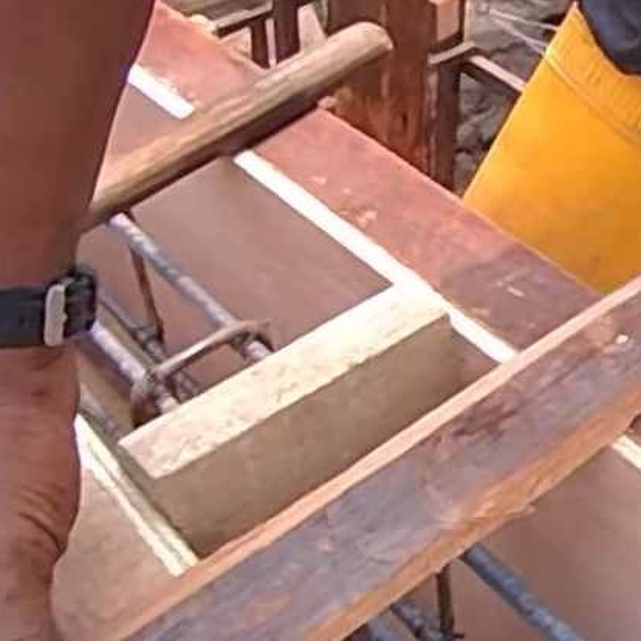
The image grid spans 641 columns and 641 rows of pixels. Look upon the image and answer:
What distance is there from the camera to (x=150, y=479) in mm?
418

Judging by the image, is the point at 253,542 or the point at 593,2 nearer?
the point at 253,542

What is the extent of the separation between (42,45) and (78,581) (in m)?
0.193

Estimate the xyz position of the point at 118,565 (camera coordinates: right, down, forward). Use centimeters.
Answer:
(-7.5, 9.2, 38.8)

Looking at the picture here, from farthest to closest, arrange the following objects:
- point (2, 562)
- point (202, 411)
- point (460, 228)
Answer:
point (460, 228) → point (202, 411) → point (2, 562)

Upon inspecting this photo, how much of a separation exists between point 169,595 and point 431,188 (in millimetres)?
264

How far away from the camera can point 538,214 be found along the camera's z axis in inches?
26.94

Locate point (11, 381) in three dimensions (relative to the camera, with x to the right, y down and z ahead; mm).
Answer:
(-95, 19, 329)

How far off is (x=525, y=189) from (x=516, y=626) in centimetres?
28.4

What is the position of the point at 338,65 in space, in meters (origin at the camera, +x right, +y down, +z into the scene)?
(0.011, -0.145, 0.602)

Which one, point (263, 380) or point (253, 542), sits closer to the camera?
point (253, 542)

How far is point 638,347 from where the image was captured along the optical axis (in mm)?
421

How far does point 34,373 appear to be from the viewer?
335mm

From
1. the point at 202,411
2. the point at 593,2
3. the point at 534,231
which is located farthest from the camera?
the point at 534,231

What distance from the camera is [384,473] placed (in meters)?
0.385

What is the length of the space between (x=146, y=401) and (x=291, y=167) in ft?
0.482

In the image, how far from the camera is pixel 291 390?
429mm

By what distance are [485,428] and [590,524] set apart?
3.34 inches

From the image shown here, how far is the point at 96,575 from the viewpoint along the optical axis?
387mm

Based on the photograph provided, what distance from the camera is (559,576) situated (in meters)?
0.479

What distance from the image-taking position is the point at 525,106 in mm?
673

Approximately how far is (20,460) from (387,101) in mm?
466

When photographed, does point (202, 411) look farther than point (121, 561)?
Yes
